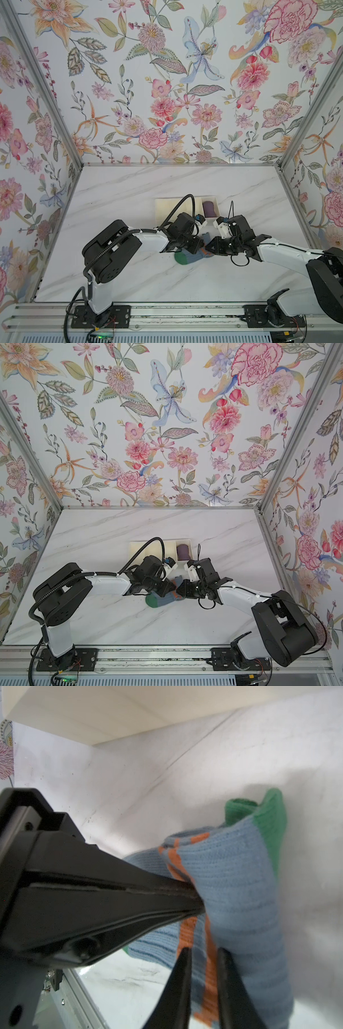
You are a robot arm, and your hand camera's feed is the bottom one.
Operator: checking depth order, the point at (x=296, y=830) or the point at (x=142, y=921) nearer the camera?
Robot: The point at (x=296, y=830).
Operator: Estimate depth: the socks at (x=232, y=879).
Robot: 7.4 cm.
Operator: Is the point at (x=120, y=733) in front of the point at (x=43, y=872), as seen from the camera?
Robot: Nope.
Operator: How far is the point at (x=166, y=1001) from where the picture was taken?
Robot: 6.6 cm.
Operator: If I drew a straight line from the socks at (x=232, y=879) to the point at (x=192, y=868), how long would it be?
Robot: 1.8 cm.
Operator: Depth reading at the point at (x=332, y=815)?
Robot: 7.1 cm.
Operator: What is the depth value of the point at (x=192, y=868)?
Robot: 8.4 cm.
